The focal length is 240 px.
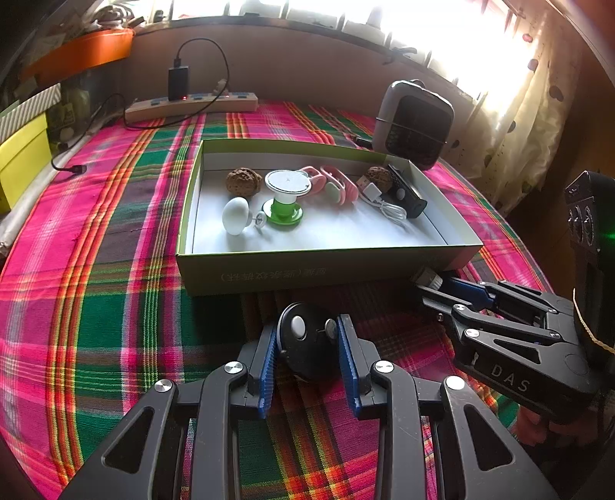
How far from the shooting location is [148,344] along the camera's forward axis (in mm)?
104

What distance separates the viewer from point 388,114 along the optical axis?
277 millimetres

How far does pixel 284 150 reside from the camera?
0.216 metres

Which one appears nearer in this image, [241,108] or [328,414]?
[328,414]

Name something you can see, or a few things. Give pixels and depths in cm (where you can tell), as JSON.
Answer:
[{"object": "plaid tablecloth", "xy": [115, 308], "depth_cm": 10.9}, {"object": "white cable", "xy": [393, 211]}, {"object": "white hook", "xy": [236, 220], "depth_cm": 14.7}, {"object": "round black hook", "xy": [304, 342], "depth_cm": 10.4}, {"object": "green-based suction hook", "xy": [286, 196], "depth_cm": 16.4}, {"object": "power strip", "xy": [192, 106], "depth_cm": 31.6}]

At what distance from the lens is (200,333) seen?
11.7cm

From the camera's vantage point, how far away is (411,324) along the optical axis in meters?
0.150

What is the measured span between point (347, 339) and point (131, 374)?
11.4cm

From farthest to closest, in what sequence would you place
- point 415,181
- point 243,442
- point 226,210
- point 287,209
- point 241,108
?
1. point 241,108
2. point 415,181
3. point 287,209
4. point 226,210
5. point 243,442

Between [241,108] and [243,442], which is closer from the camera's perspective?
[243,442]

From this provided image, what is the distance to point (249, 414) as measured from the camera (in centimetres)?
6.5

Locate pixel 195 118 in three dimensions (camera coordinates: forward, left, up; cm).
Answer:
(31.1, 18.6, 23.8)

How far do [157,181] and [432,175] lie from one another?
0.407 meters

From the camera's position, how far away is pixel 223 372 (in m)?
0.075

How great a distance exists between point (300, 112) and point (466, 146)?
633 mm

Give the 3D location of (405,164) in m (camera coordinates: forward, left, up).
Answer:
(0.262, -0.123, 0.122)

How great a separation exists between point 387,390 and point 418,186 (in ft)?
0.817

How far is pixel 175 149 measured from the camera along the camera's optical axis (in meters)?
0.233
